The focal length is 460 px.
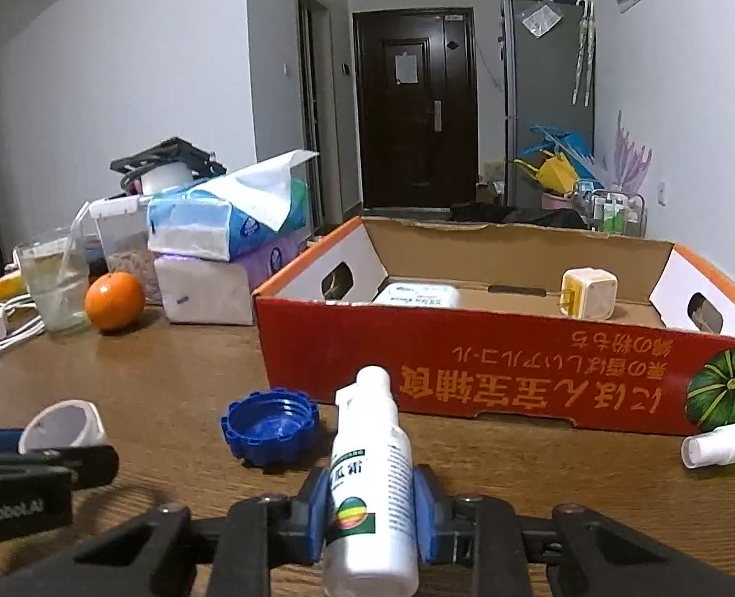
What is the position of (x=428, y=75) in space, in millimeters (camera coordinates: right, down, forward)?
(579, -2220, 4187)

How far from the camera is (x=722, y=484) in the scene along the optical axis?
18.5cm

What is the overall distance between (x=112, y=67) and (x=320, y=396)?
3214mm

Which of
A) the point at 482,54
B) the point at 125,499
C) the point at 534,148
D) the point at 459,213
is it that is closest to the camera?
the point at 125,499

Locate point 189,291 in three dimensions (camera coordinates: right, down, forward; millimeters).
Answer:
(-162, -10, 406)

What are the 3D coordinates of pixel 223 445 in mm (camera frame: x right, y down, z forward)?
(-84, 84, 252)

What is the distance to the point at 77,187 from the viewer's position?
9.378ft

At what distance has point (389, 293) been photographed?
13.44 inches

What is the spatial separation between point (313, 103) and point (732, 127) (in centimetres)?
322.2

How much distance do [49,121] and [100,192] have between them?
802 millimetres

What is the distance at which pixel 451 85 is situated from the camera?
13.708 feet

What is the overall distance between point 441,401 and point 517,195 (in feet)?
9.177

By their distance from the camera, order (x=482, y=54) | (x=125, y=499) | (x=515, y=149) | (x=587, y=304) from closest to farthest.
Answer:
(x=125, y=499) < (x=587, y=304) < (x=515, y=149) < (x=482, y=54)

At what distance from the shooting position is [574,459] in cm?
22.2

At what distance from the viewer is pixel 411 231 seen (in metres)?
0.463

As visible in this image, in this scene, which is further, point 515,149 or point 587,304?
point 515,149

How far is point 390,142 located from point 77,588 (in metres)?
4.764

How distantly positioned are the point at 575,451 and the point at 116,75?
330.3 cm

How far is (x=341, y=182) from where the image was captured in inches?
159.27

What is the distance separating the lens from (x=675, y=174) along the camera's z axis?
4.499 feet

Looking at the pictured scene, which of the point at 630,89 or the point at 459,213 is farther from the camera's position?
the point at 630,89

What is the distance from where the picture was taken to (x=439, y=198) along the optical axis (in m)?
4.621
